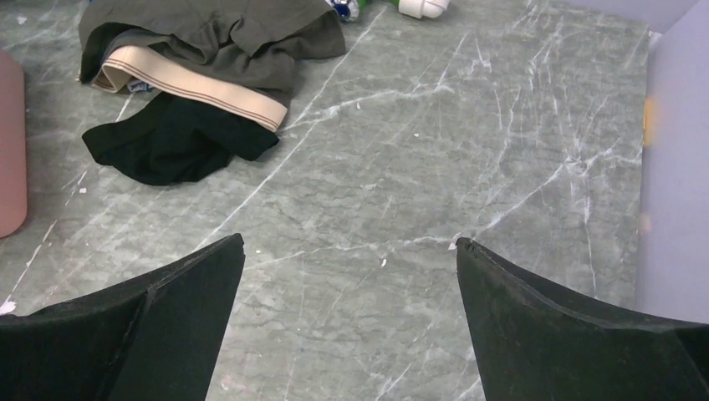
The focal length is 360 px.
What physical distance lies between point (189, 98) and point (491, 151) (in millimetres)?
340

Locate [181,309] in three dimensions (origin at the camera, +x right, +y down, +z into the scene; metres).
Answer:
(-0.050, 0.031, 0.099)

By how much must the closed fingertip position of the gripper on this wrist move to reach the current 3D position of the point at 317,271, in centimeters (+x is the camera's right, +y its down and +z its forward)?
(-3.9, 5.6, 21.9)

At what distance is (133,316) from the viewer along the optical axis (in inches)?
3.11

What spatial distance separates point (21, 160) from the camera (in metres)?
0.379

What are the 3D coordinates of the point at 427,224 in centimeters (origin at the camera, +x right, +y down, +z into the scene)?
(7.1, 2.7, 39.0)

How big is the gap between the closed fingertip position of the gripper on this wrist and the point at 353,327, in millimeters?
230

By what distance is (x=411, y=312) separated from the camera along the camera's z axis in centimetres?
36.0

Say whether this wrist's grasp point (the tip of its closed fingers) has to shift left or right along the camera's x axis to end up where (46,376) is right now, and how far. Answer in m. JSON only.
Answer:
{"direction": "left", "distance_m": 0.046}

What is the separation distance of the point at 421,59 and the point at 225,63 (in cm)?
23.6

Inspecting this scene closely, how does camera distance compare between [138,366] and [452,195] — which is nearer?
[138,366]

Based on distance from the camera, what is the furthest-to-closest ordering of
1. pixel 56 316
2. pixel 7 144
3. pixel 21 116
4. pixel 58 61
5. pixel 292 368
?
pixel 58 61
pixel 21 116
pixel 7 144
pixel 292 368
pixel 56 316

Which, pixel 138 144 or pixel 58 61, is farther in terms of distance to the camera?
pixel 58 61

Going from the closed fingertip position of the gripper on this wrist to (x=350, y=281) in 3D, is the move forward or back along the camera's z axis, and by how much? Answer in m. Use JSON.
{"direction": "forward", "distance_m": 0.218}

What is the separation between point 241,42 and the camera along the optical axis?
37.9cm

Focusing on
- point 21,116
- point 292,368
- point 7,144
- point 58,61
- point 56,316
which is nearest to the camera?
point 56,316

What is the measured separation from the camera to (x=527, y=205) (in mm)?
403

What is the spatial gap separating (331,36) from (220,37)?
0.127m

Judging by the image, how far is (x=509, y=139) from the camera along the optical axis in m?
0.428

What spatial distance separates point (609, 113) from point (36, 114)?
26.83 inches

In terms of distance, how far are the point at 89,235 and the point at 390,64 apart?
0.386 meters

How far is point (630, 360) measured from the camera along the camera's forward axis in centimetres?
5.2

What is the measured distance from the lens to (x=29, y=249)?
14.27 inches

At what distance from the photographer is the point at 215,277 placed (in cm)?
12.2

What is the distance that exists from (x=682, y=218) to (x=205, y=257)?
0.454 meters

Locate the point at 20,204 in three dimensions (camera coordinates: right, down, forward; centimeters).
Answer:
(-34.2, 0.6, 36.0)

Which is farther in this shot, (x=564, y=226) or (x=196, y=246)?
(x=564, y=226)
